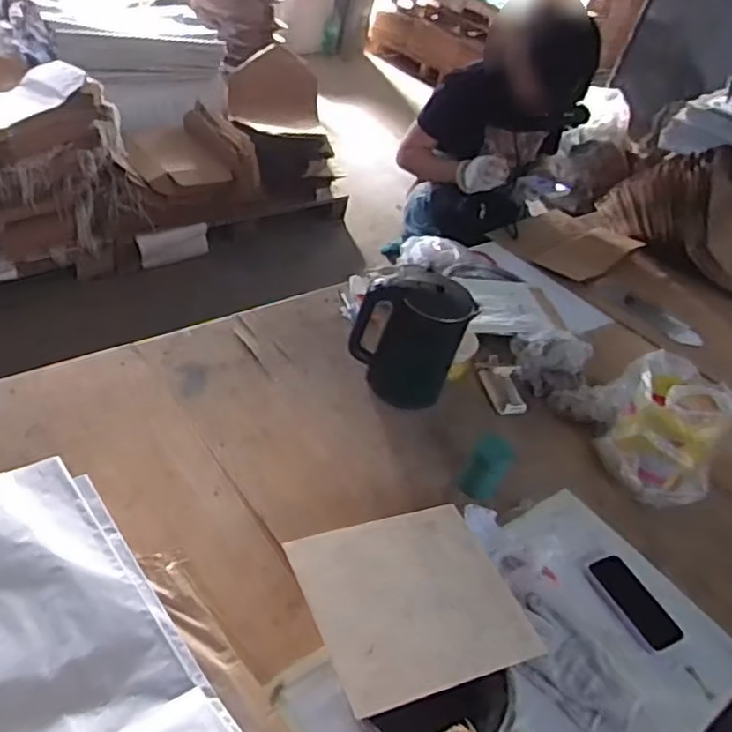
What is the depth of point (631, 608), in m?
0.998
